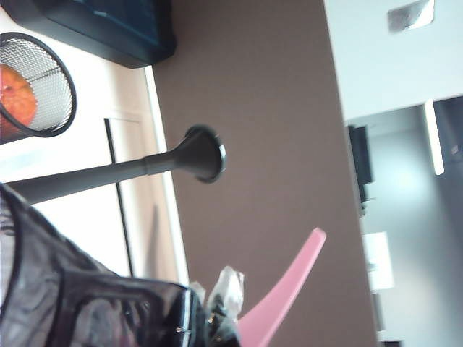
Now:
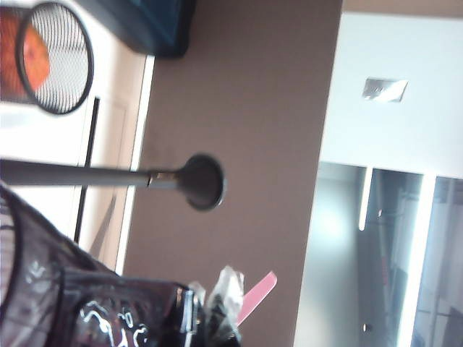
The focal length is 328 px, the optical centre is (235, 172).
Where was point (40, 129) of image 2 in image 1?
[60, 161]
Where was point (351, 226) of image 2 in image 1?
[427, 175]
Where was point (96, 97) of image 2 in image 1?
[105, 118]
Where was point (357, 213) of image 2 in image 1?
[430, 158]
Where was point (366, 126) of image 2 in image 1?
[405, 62]
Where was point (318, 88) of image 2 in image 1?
[313, 31]
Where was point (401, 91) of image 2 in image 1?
[432, 11]
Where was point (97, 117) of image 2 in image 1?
[112, 135]
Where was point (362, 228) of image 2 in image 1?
[439, 172]
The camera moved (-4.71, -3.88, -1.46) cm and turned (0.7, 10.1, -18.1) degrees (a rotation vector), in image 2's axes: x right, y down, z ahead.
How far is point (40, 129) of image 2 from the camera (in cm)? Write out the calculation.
Match in image 1: (60, 161)
Lens distortion: small
With the camera's turn undone = (60, 161) rotated by (-0.7, -10.1, 18.1) degrees = (-8, 94)
Parallax in x = -8 − 40 = -48 px
Pixels from centre = -8 − 235 = -243 px
Depth = (focal length × move right − pixels from centre × move ahead) ÷ parallax = (328 × (-4.71) − (-243) × (-1.46)) ÷ (-48) = (-1544.88 − 354.78) ÷ (-48) = -1899.66 ÷ (-48) = 39.6 cm
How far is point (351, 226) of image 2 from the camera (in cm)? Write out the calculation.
Match in image 1: (427, 175)
Lens distortion: small
With the camera's turn undone = (427, 175) rotated by (-0.7, -10.1, 18.1) degrees = (347, 225)
Parallax in x = 347 − 351 = -4 px, too small to triangulate
Depth ≈ 438.4 cm
